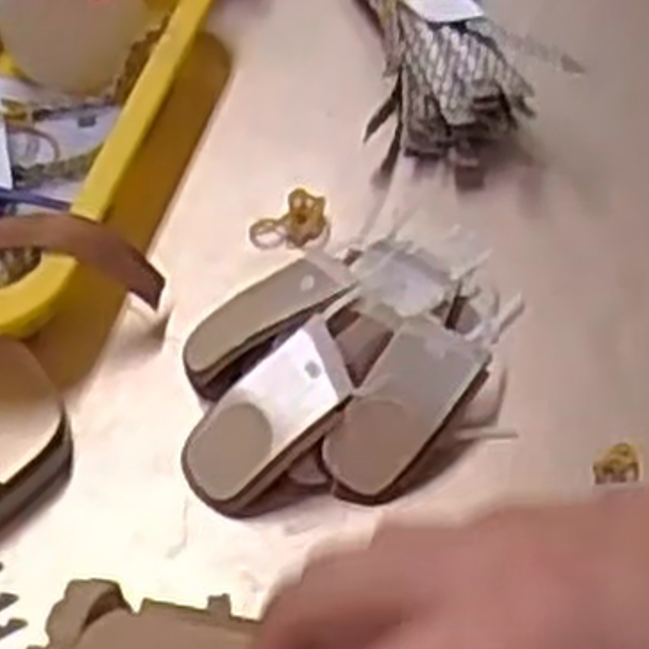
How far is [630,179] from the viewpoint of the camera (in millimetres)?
609

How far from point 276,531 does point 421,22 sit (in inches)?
9.99

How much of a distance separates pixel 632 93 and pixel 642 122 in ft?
0.078

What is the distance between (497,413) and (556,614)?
0.261 metres

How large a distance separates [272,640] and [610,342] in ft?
0.952

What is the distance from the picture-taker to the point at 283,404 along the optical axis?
1.599 ft

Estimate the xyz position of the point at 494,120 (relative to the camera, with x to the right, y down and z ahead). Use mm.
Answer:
(75, -91, 598)

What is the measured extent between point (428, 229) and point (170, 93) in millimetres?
161

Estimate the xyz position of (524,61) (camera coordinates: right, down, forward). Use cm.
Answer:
(8.9, -11.6, 59.4)

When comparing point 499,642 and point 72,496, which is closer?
point 499,642

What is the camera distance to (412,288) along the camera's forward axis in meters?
0.517

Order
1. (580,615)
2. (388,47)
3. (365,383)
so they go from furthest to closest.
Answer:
(388,47), (365,383), (580,615)

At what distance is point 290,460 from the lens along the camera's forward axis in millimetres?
484

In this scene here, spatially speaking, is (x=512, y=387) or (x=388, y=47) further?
(x=388, y=47)

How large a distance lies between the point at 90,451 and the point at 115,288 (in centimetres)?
6.4

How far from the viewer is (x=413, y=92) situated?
0.599 metres

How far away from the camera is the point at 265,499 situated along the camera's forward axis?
1.610 feet

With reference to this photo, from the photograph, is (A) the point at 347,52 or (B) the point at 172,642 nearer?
(B) the point at 172,642

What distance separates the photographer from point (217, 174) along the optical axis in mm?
594

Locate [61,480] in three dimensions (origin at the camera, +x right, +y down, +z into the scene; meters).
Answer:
(-0.095, 0.056, 0.504)

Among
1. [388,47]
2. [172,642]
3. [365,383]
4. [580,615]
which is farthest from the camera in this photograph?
[388,47]

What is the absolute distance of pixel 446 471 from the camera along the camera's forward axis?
500 millimetres

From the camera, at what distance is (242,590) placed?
1.543ft
